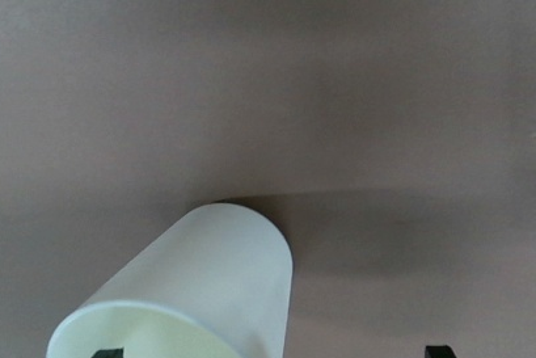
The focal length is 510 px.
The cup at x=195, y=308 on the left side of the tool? Yes
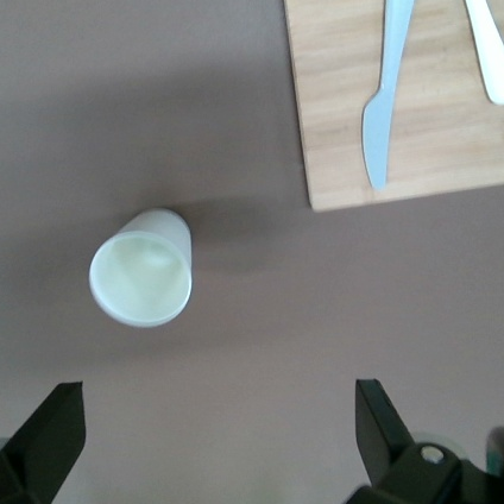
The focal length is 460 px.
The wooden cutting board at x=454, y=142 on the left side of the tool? No
